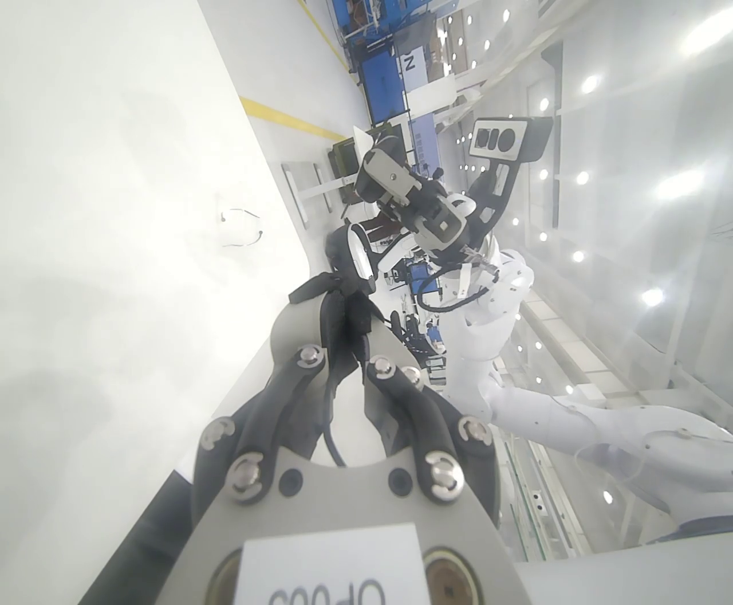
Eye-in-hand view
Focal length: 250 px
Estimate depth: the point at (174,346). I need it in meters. ~0.257 meters
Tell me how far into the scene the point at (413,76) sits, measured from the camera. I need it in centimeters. ~577.2 centimeters
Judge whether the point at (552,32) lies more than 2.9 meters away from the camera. yes
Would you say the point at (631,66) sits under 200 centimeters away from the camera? no
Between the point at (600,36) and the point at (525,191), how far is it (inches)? ~106.8 inches
